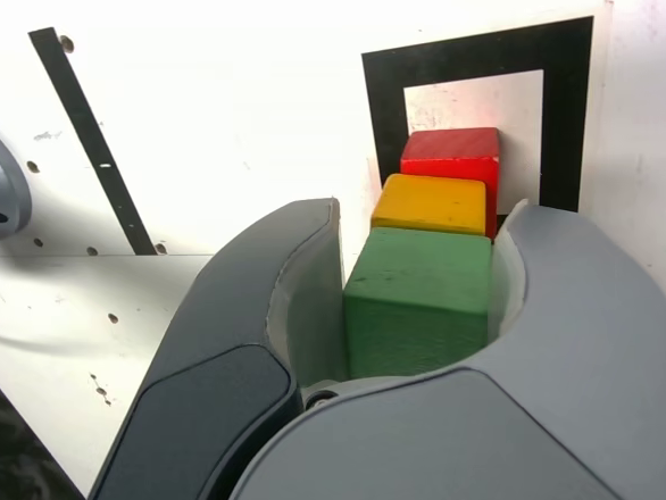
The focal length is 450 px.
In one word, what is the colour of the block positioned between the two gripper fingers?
Green
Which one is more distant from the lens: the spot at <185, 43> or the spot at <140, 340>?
Measured from the camera, the farther of the spot at <185, 43> and the spot at <140, 340> is the spot at <140, 340>.
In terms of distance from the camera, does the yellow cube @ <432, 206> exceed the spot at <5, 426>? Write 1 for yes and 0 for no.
0
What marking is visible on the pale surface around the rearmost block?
A thick black square outline
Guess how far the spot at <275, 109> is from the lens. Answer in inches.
The distance between the camera and the spot at <275, 109> comes out to 9.2 in.
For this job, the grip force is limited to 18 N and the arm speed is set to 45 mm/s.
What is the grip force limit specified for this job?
18 N
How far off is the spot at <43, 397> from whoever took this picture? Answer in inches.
Looking through the camera, the spot at <43, 397> is about 19.2 in away.
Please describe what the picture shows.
A grey gripper has its two fingers around a green block, with a yellow block and a red block behind it on a white surface with black markings.
